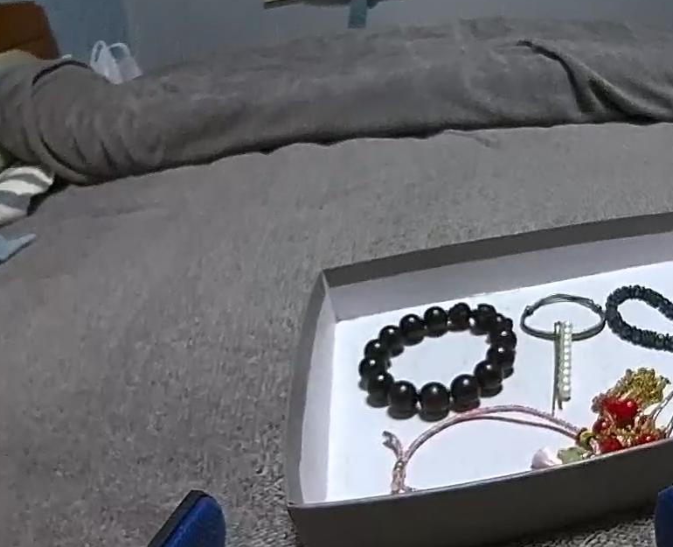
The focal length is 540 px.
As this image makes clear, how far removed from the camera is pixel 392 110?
30.23 inches

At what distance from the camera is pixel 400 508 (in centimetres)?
15.3

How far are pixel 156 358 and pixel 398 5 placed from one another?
215.5 cm

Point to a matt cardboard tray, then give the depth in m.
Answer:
(617, 497), 0.149 m

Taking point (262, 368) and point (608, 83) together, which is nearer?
point (262, 368)

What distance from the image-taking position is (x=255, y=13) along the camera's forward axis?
215.2 cm

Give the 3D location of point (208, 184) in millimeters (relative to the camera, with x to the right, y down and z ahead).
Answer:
(-177, -123, 718)

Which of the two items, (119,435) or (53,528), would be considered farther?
(119,435)

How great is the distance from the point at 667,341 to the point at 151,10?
99.11 inches

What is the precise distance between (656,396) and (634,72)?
66.2cm

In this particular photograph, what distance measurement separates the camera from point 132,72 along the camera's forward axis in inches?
76.78

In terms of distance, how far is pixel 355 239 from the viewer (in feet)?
1.463

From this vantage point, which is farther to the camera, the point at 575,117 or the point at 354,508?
the point at 575,117

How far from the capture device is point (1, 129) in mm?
925

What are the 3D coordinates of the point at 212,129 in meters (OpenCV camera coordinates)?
(-0.207, -0.234, 0.846)

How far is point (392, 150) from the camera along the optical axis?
2.259 ft

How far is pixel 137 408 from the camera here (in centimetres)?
29.2

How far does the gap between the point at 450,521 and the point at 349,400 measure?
11.1cm
